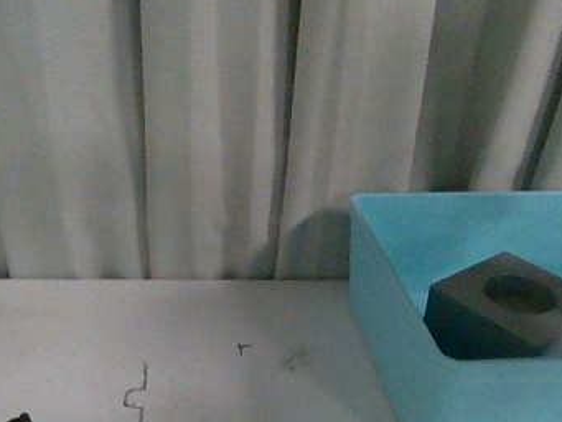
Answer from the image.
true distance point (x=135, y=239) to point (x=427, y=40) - 298 mm.
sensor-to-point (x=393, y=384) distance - 473 mm.
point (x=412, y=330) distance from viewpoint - 422 mm.
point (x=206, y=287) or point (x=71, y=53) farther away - Point (x=206, y=287).
